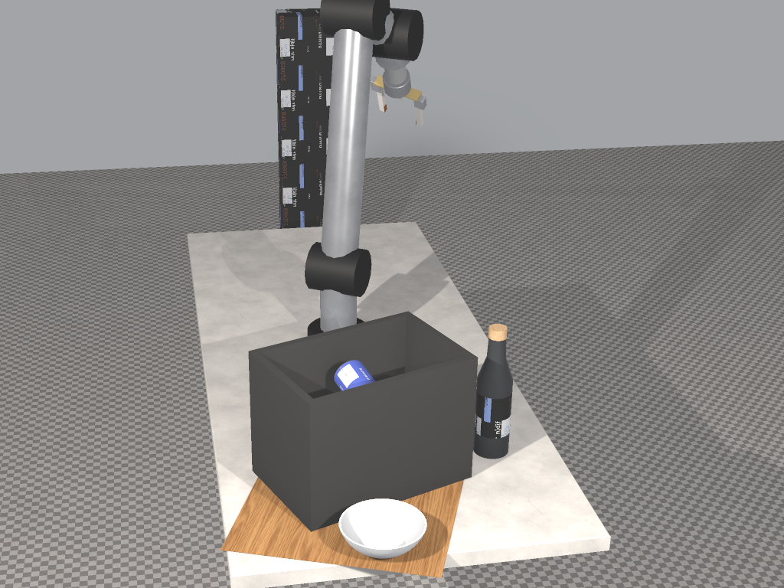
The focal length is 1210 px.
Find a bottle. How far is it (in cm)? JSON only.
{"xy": [494, 398], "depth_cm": 198.8}
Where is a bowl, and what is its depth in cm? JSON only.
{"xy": [382, 527], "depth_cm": 183.4}
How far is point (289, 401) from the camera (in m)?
1.80
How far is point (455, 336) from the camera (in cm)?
246.6
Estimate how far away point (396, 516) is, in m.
1.84
